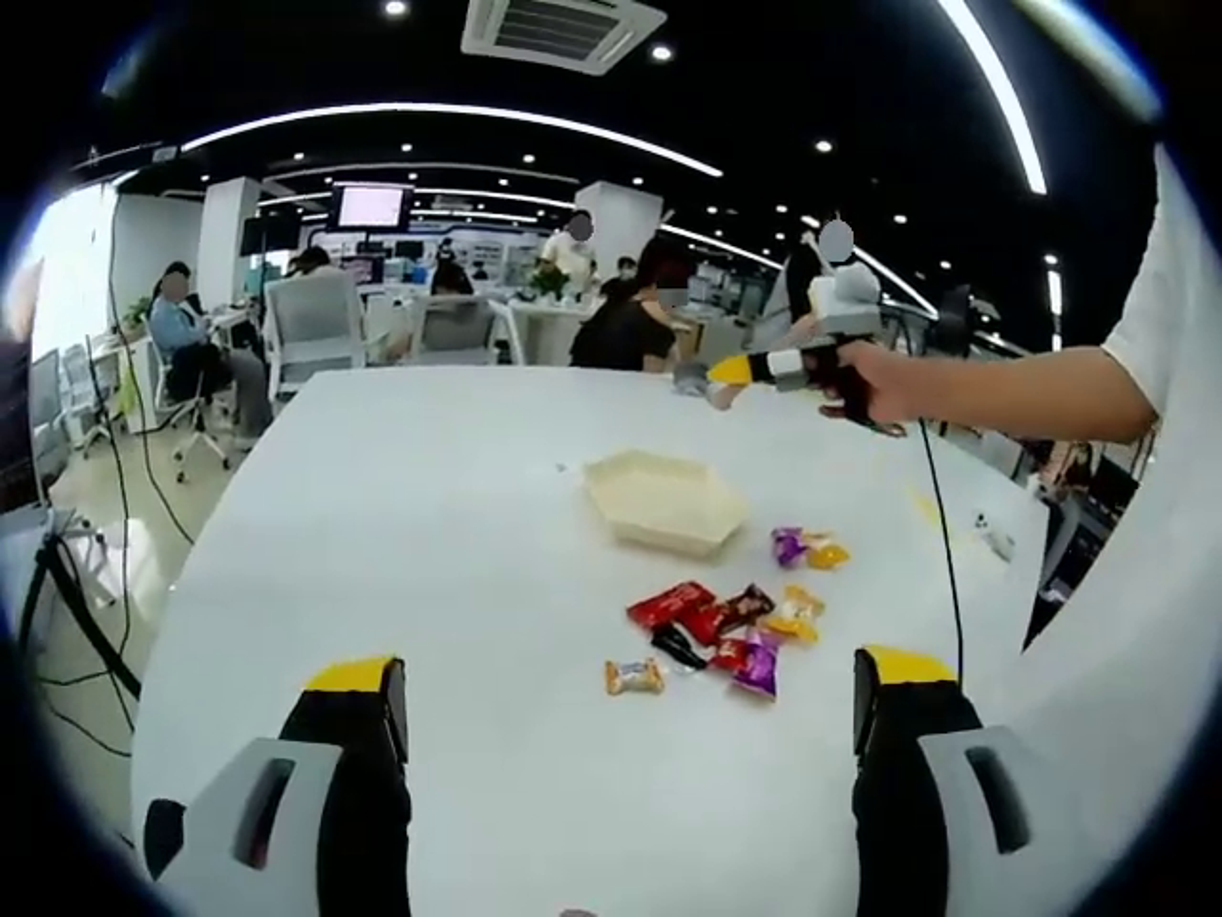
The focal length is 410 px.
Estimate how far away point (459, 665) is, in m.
0.255
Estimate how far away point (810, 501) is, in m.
0.605
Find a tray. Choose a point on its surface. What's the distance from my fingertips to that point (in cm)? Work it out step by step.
Where the fingertips would meet: at (614, 625), depth ≈ 12.4 cm
Tray: at (659, 501), depth ≈ 51.5 cm
Ahead = object depth − fingertip depth = 51.5 − 12.4 = 39.1 cm
Right of the fingertips ≈ 5.0 cm
Down from the fingertips ≈ -1.0 cm
Distance = √(ahead² + right² + down²) = √(39.1² + 5.0² + (-1.0)²) = 39.4 cm
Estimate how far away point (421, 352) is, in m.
1.605
